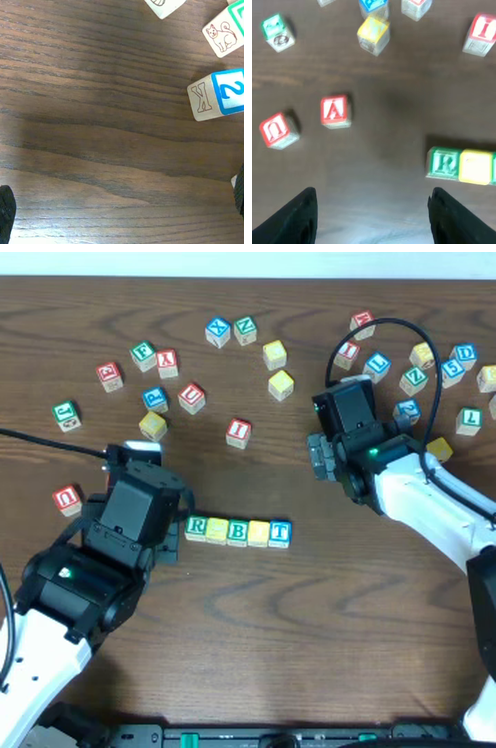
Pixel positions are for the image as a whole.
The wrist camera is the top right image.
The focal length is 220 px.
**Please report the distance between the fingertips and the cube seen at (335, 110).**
17.2 cm

